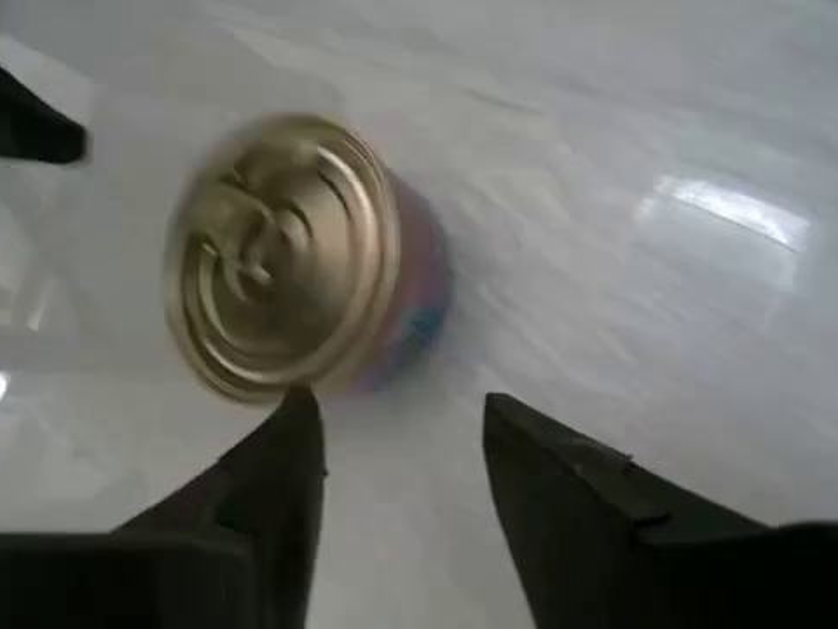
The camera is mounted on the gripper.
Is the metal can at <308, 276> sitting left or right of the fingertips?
Left
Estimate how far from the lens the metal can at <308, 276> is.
16.6 cm
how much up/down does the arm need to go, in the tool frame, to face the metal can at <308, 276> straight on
0.8 cm up
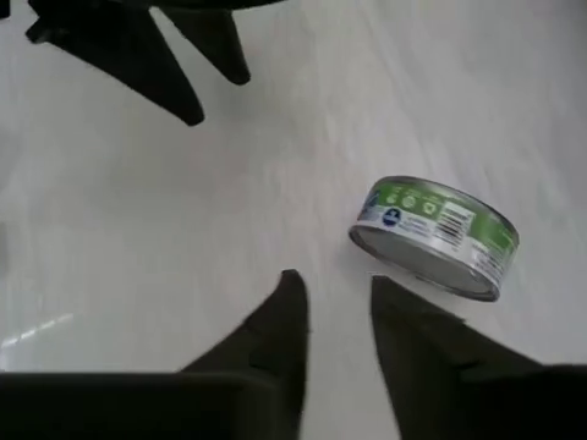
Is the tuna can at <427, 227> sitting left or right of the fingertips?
Right
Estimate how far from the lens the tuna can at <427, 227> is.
18.4 cm
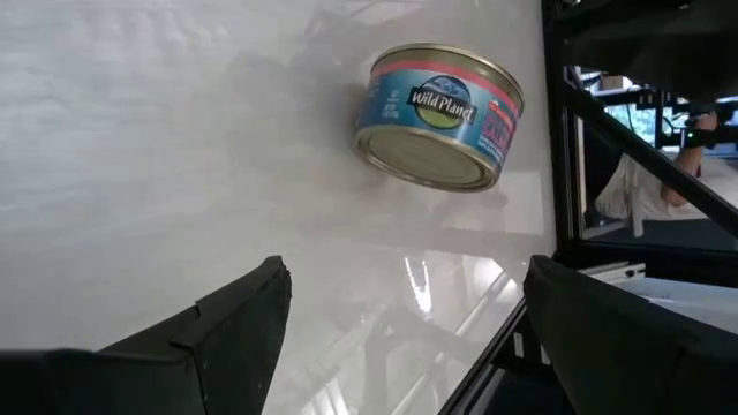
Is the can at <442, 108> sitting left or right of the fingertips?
Right
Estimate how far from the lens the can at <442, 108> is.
17.4 cm
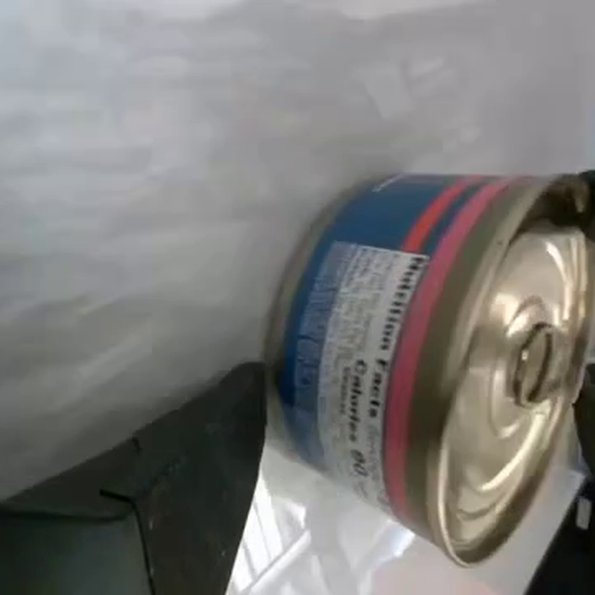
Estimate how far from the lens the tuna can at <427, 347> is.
9.0 cm
